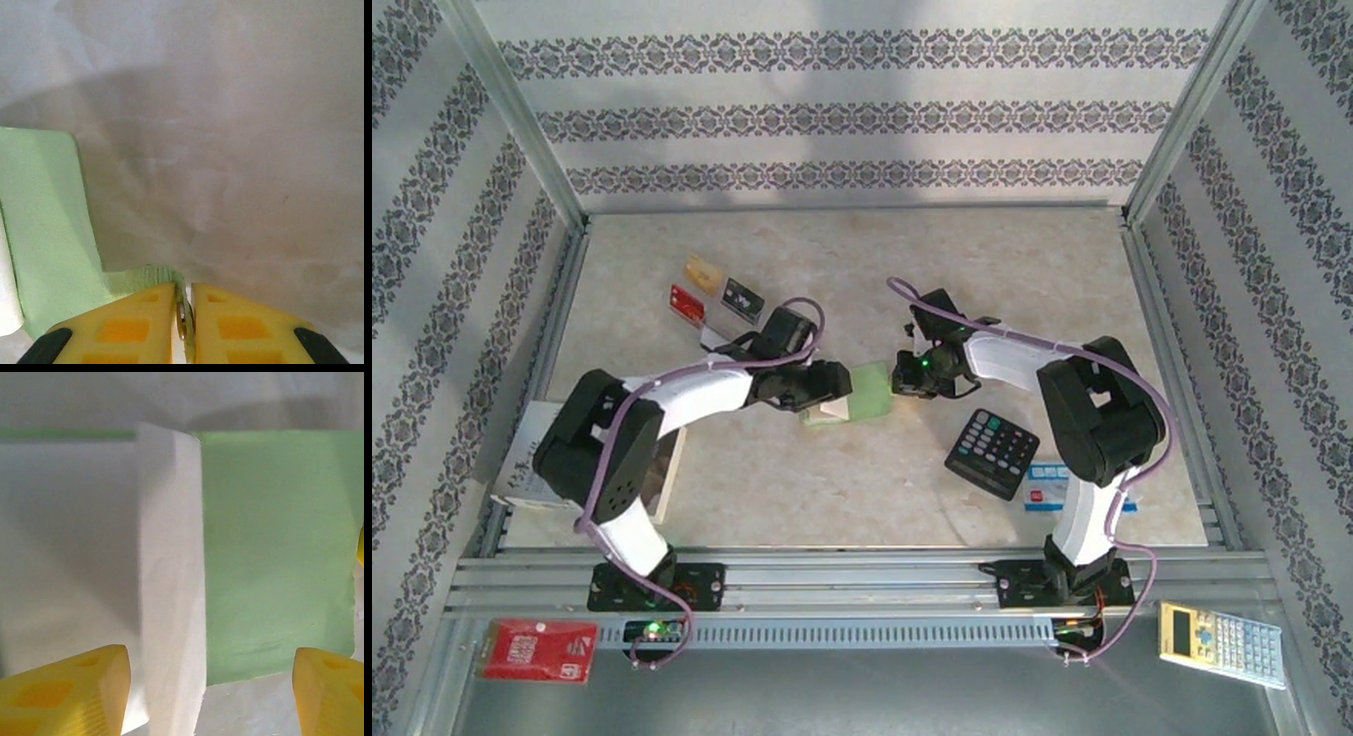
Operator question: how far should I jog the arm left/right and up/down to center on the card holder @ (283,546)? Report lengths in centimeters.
Right by 3.0 centimeters, up by 0.9 centimeters.
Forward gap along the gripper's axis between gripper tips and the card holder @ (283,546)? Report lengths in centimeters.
5.5 centimeters.
